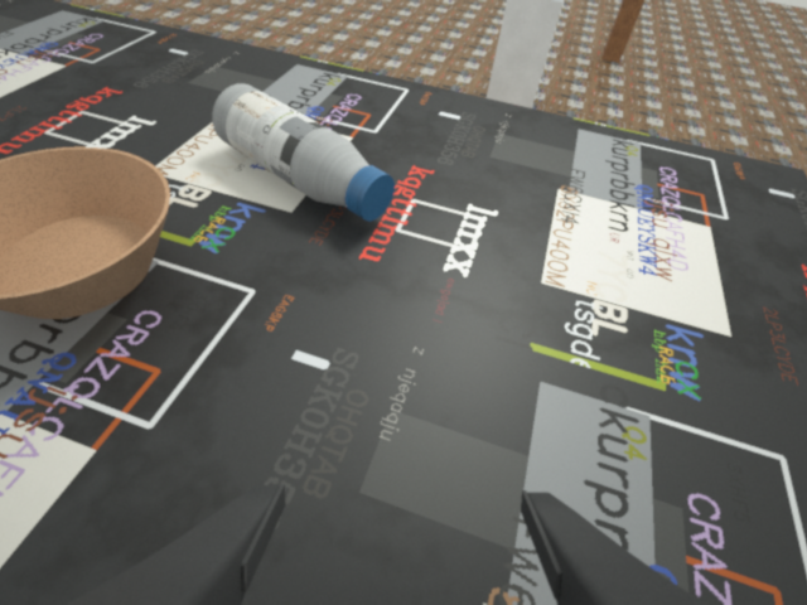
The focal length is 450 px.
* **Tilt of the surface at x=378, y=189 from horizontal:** 90 degrees
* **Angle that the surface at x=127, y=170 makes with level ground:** 63 degrees
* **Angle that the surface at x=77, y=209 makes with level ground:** 60 degrees
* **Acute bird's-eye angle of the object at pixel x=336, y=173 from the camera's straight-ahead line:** 55 degrees
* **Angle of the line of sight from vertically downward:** 41 degrees
